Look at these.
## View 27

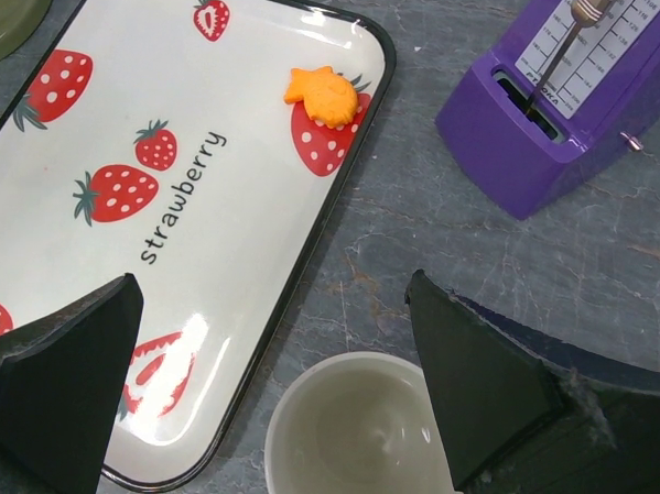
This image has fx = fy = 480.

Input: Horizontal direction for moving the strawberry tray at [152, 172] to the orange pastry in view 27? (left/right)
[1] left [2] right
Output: 2
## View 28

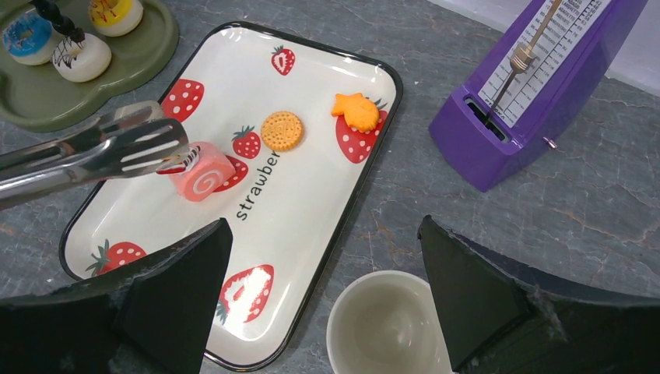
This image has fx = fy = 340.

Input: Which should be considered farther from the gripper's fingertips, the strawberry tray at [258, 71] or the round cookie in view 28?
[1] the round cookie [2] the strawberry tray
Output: 2
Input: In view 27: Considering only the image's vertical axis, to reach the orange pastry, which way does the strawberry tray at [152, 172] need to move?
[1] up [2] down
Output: 1
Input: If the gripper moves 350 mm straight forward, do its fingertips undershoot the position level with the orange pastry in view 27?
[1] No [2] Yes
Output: 1
